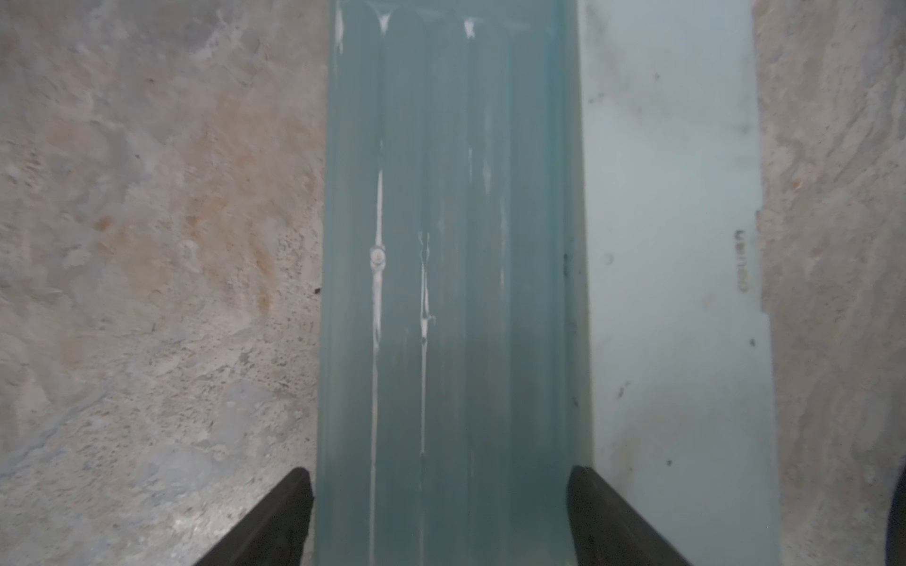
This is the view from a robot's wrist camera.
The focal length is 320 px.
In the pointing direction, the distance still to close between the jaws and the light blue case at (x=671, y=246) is 1.6 inches.
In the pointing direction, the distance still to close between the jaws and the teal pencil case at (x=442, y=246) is 1.7 inches.
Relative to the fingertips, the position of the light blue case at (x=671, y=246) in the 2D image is higher.
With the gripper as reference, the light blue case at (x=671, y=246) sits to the right.
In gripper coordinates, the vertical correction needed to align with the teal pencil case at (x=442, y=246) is 2.1 inches up.
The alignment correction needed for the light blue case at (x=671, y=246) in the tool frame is 3.1 inches right and 2.1 inches up.
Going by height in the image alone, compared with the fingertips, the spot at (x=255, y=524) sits lower.
